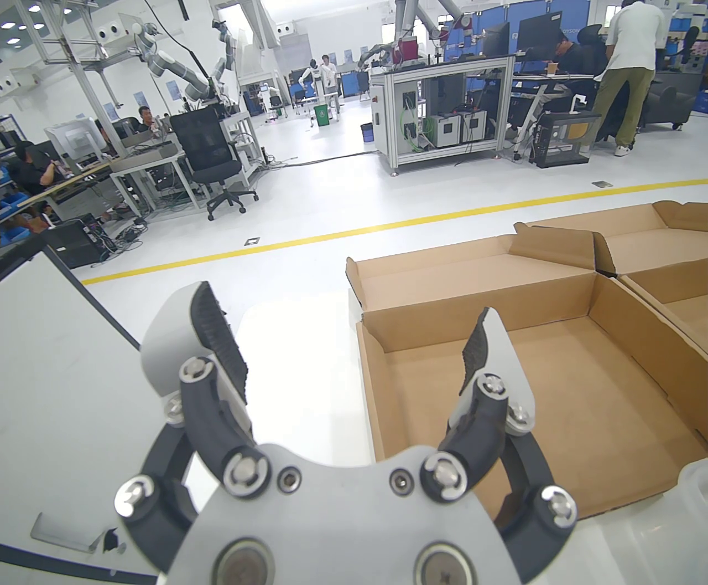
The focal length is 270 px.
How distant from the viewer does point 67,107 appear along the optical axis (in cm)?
354.4

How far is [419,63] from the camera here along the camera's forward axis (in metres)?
2.567

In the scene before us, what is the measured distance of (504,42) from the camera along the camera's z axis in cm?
264.8

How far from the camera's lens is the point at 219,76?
3855 millimetres

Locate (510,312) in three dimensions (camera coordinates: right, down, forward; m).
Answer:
(0.221, 0.022, 0.346)

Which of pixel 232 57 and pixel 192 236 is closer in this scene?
pixel 192 236

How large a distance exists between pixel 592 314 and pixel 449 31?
13.070 ft

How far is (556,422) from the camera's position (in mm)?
259

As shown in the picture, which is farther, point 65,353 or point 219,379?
point 65,353

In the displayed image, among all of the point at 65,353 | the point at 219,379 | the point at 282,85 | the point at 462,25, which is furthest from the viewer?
the point at 282,85

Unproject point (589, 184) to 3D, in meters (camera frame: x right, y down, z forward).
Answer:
(2.120, -0.971, 2.153)

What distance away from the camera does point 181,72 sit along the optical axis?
2673 mm

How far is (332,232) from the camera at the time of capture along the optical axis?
2.272 metres

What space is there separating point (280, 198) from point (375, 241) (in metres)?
1.630

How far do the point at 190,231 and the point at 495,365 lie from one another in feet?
11.058

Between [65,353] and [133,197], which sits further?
[133,197]

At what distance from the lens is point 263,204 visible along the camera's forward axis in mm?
3065

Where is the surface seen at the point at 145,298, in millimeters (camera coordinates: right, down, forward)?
(-1580, 16, 2042)

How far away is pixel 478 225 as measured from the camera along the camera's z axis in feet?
6.427

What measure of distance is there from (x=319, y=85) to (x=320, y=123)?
943 millimetres

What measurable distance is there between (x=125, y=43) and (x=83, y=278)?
3040 millimetres

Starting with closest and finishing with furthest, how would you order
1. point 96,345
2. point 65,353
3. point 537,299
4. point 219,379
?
point 219,379, point 537,299, point 65,353, point 96,345

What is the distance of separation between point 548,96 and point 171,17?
5341 mm
